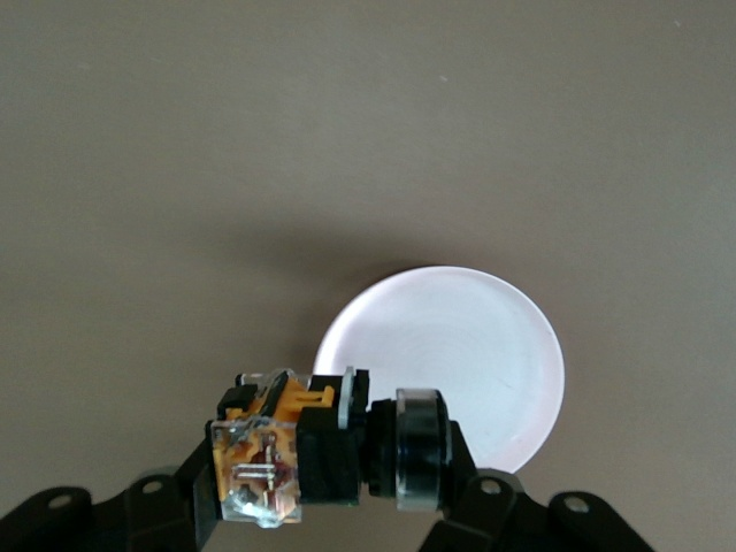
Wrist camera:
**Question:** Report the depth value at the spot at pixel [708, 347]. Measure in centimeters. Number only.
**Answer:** 34.5

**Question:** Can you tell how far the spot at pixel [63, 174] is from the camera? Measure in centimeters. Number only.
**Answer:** 30.8

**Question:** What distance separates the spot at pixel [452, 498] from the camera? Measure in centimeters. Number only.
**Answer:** 12.3

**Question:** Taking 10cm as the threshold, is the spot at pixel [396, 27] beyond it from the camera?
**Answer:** yes

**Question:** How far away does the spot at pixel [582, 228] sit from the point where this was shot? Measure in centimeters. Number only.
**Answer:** 32.4

